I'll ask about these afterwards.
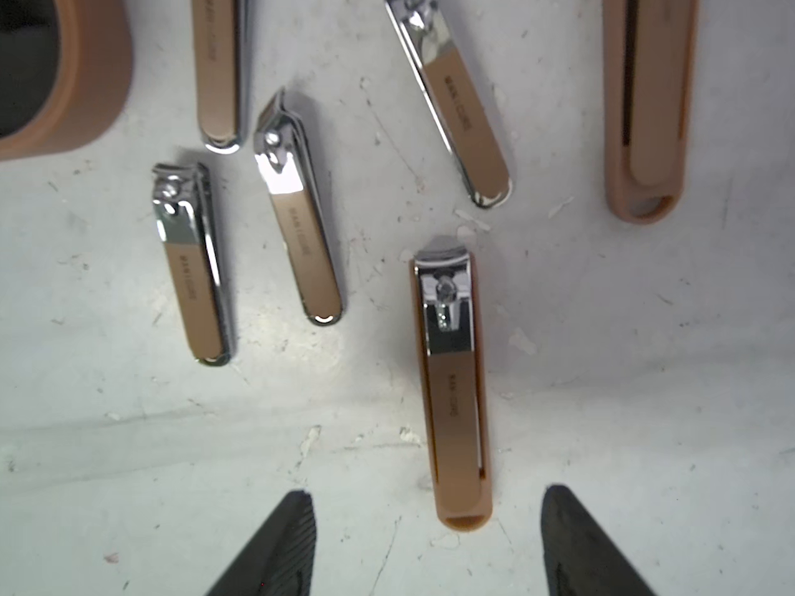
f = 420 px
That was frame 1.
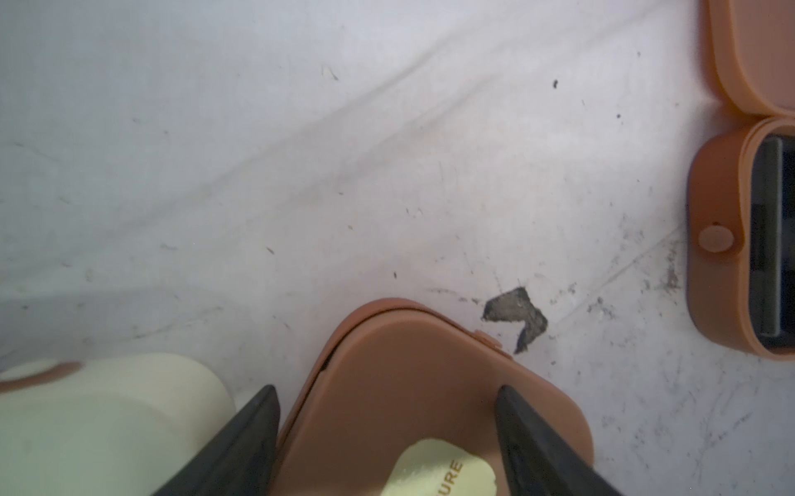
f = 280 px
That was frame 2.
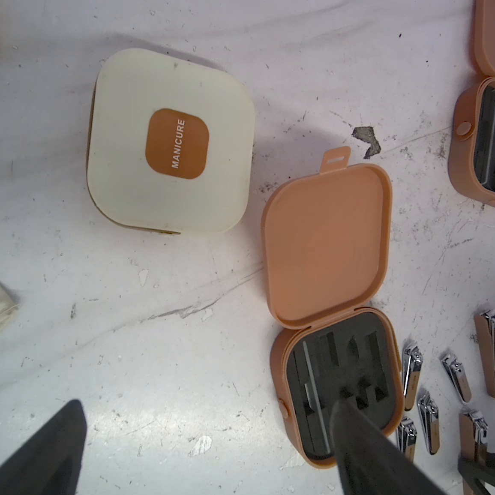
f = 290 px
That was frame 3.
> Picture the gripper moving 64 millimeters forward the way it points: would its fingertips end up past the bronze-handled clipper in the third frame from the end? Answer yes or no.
yes
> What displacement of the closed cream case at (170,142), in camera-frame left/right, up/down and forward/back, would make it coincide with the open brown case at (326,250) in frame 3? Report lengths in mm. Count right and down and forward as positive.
(115, 66, 32)
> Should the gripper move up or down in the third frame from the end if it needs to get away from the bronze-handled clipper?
down
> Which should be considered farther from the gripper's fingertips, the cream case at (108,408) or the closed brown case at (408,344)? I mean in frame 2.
cream case
